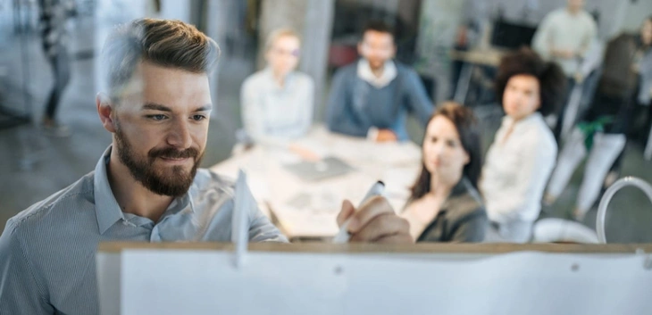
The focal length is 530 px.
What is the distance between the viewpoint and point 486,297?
64cm

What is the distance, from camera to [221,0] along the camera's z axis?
9.57 feet

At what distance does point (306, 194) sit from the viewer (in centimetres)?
198

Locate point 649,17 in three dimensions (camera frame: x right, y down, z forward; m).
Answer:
(1.90, -0.82, 3.13)

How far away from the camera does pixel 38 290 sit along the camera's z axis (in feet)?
2.44

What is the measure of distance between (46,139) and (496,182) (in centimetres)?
171

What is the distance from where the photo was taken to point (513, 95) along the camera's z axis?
82.8 inches

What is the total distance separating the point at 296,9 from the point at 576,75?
2.08 metres

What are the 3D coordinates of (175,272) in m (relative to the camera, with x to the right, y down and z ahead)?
(-0.16, 0.12, 0.56)

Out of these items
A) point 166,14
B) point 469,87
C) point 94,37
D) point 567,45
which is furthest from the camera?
point 469,87

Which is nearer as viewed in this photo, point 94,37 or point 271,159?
point 94,37

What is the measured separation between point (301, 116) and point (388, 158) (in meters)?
0.48

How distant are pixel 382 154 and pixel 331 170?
423 millimetres

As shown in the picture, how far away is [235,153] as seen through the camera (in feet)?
5.34

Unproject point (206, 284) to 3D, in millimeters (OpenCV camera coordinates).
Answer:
(-127, 135, 570)

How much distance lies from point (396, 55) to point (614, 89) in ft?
5.20

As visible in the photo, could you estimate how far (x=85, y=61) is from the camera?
4.51ft

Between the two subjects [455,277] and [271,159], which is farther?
[271,159]

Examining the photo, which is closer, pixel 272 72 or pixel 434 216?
pixel 434 216

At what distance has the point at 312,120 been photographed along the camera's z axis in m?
2.94

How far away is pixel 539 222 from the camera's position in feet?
7.55

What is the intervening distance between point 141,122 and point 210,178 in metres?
0.22

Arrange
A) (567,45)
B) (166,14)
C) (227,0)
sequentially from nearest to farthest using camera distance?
1. (166,14)
2. (227,0)
3. (567,45)
